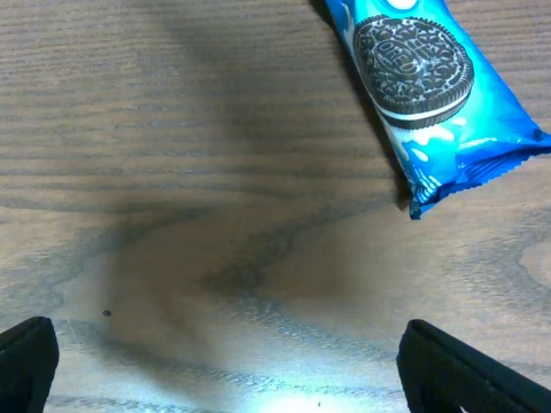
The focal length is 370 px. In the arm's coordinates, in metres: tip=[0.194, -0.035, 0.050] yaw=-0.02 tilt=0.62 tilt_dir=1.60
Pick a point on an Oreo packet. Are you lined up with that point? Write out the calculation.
Oreo packet: at (465, 133)
Spot straight below the gripper: (227, 311)
Offset right in the picture ~ 0.083 m
Offset up in the picture ~ 0.065 m
Picture right, in the arm's axes = (cos(yaw), sin(yaw)) = (cos(-0.02), sin(-0.02)) = (1.000, -0.020)
Picture up, in the arm's axes = (-sin(yaw), cos(yaw)) = (0.020, 1.000)
Move = offset right * picture right + offset up * picture up = 0.083 * (1.000, -0.020) + 0.065 * (0.020, 1.000) = (0.084, 0.063) m
New position = tip + move = (0.194, -0.035) + (0.084, 0.063) = (0.278, 0.028) m
Length of the move = sqrt(0.084**2 + 0.063**2) = 0.105 m
Lined up (within 0.02 m)? 0.105 >= 0.02, so no
